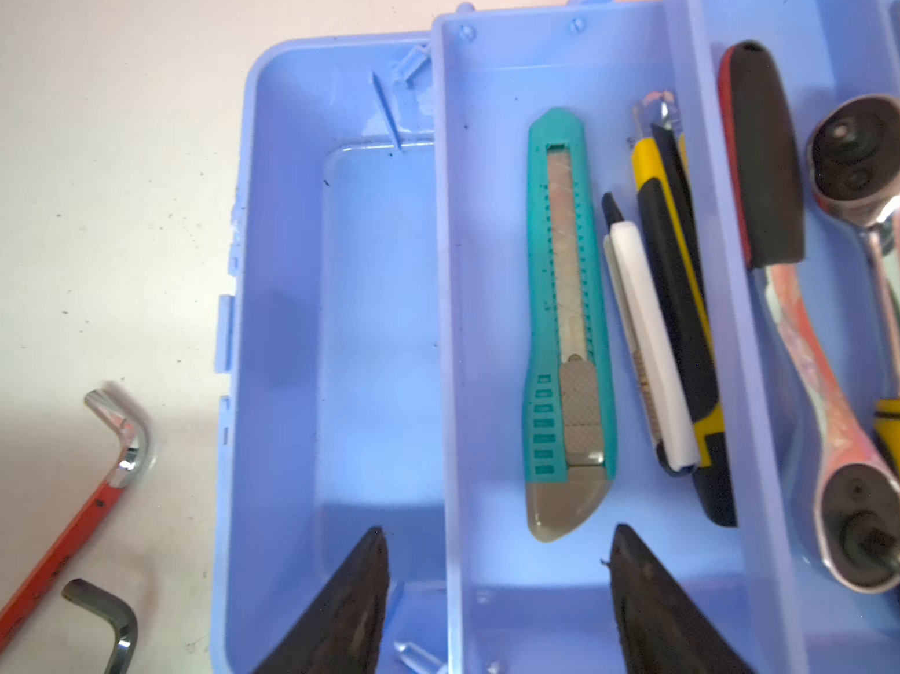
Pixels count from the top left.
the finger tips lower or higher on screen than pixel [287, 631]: Higher.
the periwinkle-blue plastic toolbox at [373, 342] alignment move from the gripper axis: Left 3 in, down 1 in.
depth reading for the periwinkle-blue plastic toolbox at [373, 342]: 9 in.
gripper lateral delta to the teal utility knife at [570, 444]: Right 1 in.
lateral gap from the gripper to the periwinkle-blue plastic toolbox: Left 3 in.
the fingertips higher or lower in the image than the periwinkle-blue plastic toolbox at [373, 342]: Lower.
